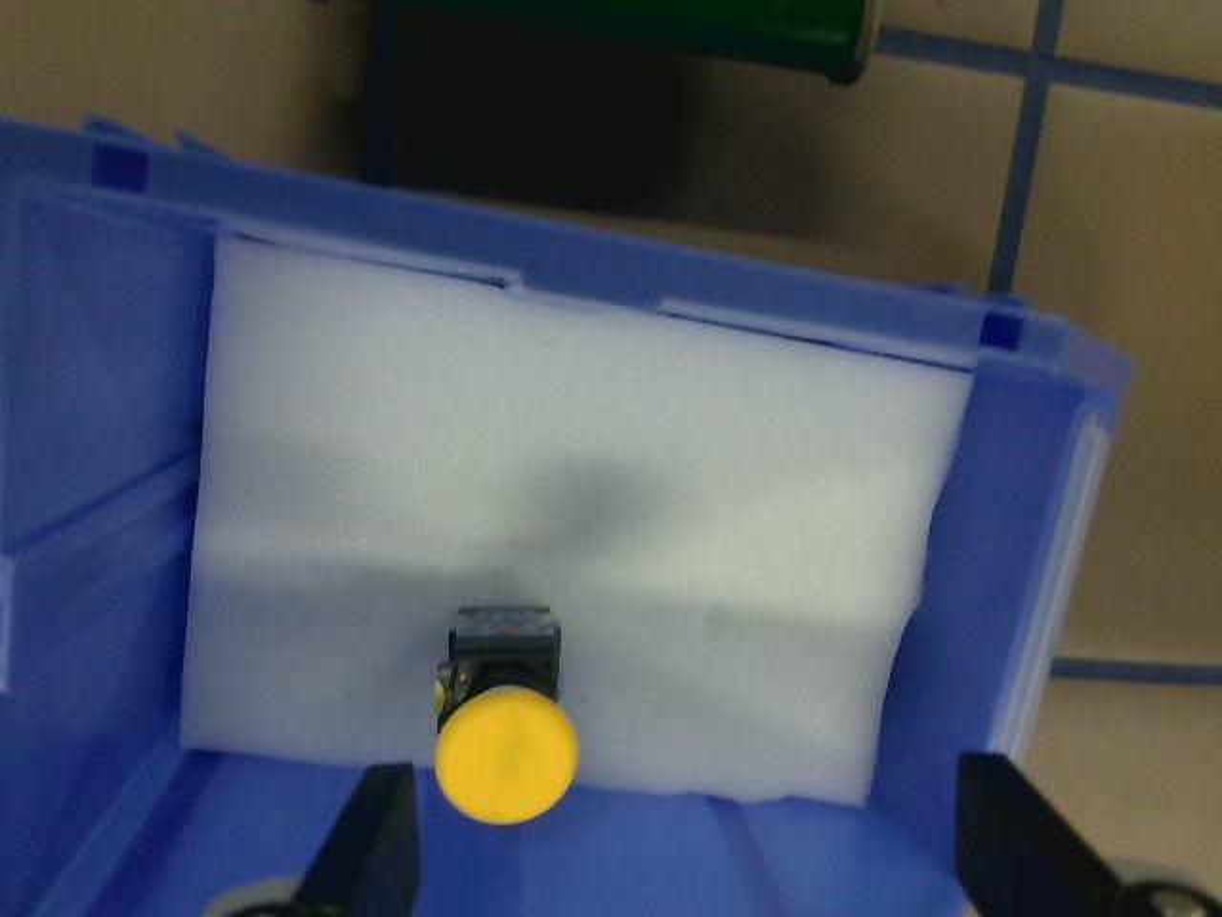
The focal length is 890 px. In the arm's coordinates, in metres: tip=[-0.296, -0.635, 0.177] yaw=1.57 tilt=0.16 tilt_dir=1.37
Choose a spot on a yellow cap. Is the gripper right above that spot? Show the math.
Yellow cap: at (506, 746)
Going straight down, the gripper lands at: (581, 562)
Gap right in the image ≈ -0.030 m
Gap up in the image ≈ -0.029 m
Image right, in the arm's axes = (cos(yaw), sin(yaw)) = (cos(1.57), sin(1.57)) = (0.001, 1.000)
Image up, in the arm's axes = (-sin(yaw), cos(yaw)) = (-1.000, 0.001)
Move = gap right * image right + gap up * image up = -0.030 * (0.001, 1.000) + (-0.029) * (-1.000, 0.001) = (0.029, -0.030) m
Goal = tip + move = (-0.296, -0.635) + (0.029, -0.030) = (-0.267, -0.665) m
Length of the move = sqrt(0.029^2 + (-0.030)^2) = 0.042 m
Lined up (within 0.02 m)? 0.042 >= 0.02, so no
